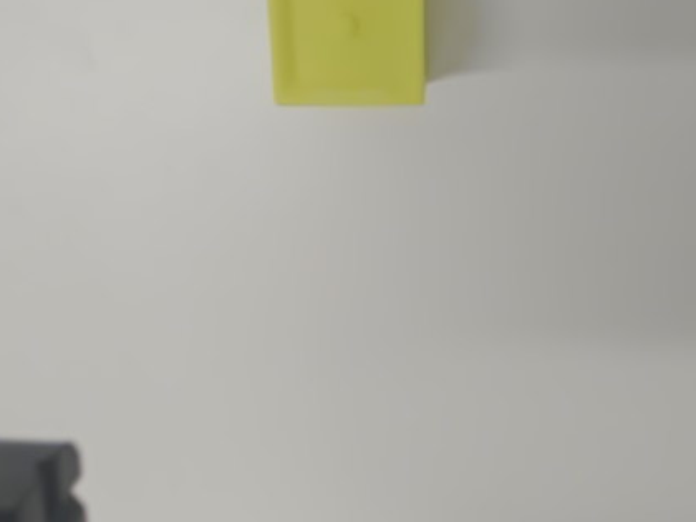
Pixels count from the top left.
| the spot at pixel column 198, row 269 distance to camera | 38.3 cm |
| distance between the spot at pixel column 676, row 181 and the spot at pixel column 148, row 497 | 29.2 cm |
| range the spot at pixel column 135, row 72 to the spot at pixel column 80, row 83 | 2.4 cm |
